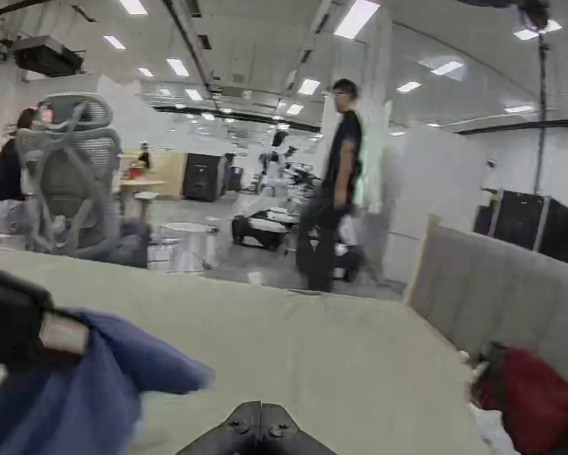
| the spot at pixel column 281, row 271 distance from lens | 9.8 feet |
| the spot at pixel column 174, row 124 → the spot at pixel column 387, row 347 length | 24.2 feet |
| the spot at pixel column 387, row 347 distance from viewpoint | 2.5 feet |
